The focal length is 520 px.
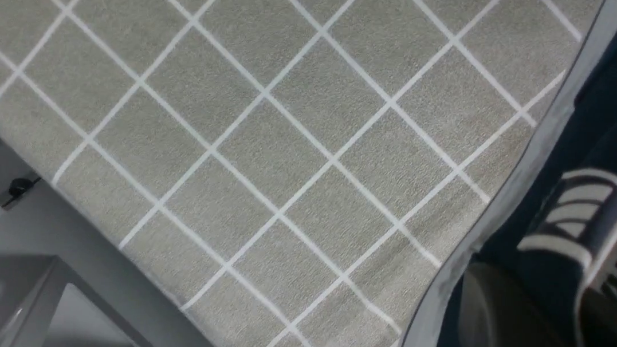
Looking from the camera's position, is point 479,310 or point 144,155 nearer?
point 479,310

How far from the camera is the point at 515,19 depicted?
9.66 inches

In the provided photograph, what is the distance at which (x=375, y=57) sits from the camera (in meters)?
0.253

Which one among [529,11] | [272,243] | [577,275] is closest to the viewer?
[577,275]

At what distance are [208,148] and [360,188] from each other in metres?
0.080

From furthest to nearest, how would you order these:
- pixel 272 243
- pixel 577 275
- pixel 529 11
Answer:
1. pixel 272 243
2. pixel 529 11
3. pixel 577 275

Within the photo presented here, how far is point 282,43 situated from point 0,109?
15.0 cm

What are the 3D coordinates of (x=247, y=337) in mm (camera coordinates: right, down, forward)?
(-34, 90, 284)

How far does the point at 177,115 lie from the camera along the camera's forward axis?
264 mm

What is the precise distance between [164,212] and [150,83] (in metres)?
0.067

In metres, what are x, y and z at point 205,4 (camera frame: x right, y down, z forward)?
(-0.050, -0.082, 0.253)

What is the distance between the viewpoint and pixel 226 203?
27.1 cm

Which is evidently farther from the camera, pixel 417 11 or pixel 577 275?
pixel 417 11

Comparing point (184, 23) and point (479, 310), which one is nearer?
point (479, 310)

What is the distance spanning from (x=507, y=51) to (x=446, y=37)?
0.029 metres

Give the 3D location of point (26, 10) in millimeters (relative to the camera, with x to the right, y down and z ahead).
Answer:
(-140, -81, 259)

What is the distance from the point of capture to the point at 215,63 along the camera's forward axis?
0.846 feet

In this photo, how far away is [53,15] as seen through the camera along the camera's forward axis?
0.259m

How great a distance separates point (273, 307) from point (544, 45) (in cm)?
18.8

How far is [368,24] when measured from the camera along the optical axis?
0.821 feet

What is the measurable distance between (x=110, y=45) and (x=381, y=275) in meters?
0.181

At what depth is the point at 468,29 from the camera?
24.7 cm

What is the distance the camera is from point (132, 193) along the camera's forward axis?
10.74 inches
